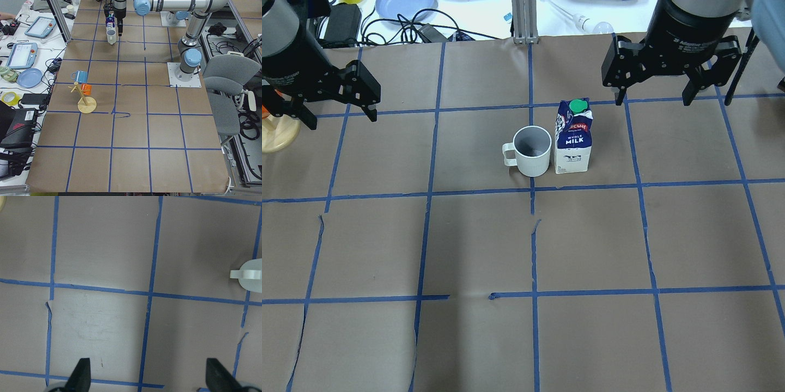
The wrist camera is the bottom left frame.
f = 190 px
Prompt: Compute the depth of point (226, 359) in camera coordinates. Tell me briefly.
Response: Around 0.481 m.

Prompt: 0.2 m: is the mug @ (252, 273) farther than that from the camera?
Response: Yes

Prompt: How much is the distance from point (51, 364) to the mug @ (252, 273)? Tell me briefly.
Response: My estimate is 0.502 m.

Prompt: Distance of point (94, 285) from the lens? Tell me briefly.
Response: 0.455 m or so.

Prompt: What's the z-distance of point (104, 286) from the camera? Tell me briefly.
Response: It's about 0.456 m away.

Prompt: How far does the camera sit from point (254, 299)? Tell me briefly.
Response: Somewhere near 0.465 m.

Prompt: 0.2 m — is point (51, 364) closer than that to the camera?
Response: No

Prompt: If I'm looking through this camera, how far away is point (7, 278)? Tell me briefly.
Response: The camera is 0.451 m from point (7, 278).

